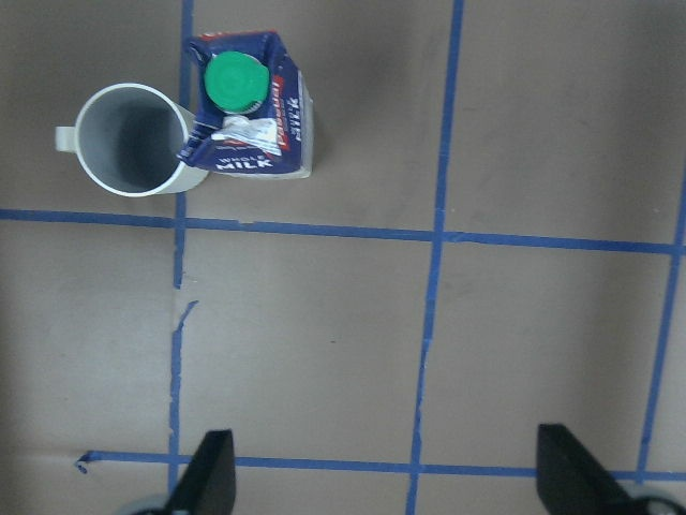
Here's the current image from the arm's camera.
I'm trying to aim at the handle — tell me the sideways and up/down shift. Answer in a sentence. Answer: Go 225 mm to the left and 126 mm up.
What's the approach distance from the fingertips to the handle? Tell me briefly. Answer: 232 mm from the fingertips.
